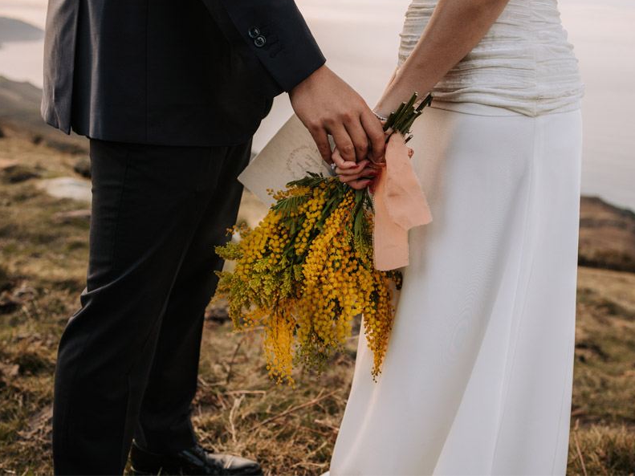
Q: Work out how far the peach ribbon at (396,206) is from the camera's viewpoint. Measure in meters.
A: 1.573 m
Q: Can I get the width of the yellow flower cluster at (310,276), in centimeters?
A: 32.9 cm
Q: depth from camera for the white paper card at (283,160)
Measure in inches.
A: 66.9 in
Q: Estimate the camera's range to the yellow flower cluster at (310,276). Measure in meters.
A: 1.603 m
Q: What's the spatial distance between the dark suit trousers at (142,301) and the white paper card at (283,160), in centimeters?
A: 36.6 cm
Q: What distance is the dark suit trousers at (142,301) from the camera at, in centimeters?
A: 168.3 cm
